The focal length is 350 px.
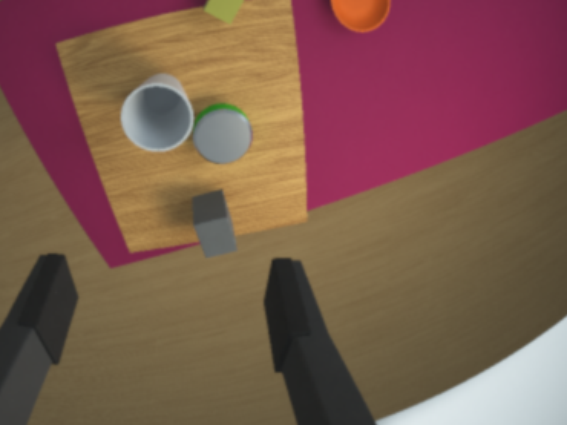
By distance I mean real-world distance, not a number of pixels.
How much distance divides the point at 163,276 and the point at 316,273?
0.780m

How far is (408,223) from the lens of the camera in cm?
178.3

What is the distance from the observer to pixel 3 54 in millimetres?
343

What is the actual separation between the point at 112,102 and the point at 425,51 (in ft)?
1.629

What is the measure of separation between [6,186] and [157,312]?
101.4cm

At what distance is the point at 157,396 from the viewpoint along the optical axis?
7.806 feet

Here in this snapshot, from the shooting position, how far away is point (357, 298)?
6.763 feet

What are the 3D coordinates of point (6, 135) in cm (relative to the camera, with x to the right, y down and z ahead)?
(-104.4, -28.1, 101.7)

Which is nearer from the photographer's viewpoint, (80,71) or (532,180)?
(80,71)

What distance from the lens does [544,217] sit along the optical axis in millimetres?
2204

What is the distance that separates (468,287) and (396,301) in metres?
0.682

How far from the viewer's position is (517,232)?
2.179 meters

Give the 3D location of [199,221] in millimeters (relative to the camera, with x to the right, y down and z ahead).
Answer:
(-121, 14, 502)

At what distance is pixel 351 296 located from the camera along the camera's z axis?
2.036 m

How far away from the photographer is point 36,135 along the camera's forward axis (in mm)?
429

